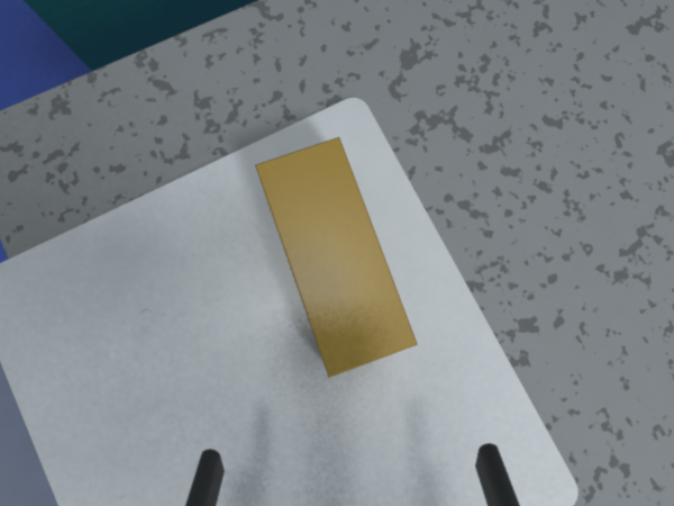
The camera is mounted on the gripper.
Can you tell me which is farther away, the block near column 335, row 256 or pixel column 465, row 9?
Pixel column 465, row 9.
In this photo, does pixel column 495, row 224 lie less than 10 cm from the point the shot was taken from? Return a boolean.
False
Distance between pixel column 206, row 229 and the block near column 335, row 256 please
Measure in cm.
9.3 cm.
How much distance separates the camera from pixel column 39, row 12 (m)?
0.564 m.
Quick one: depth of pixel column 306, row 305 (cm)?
22.0 cm.
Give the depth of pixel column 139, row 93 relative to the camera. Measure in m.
0.277 m.
